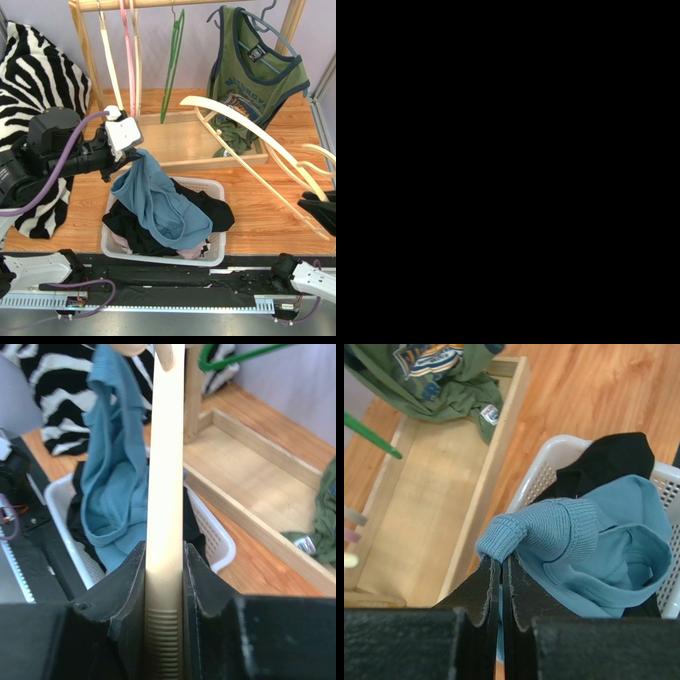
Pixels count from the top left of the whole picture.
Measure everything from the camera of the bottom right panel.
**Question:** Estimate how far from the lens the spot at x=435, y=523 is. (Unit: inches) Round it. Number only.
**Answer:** 24

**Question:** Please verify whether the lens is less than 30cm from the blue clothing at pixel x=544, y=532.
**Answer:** yes

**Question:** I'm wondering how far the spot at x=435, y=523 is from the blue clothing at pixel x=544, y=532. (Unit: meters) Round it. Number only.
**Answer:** 0.50

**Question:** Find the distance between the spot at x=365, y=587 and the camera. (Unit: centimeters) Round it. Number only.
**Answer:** 61

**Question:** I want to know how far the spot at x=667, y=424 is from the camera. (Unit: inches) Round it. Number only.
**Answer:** 22

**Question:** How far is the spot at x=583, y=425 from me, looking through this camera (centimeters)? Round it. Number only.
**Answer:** 60

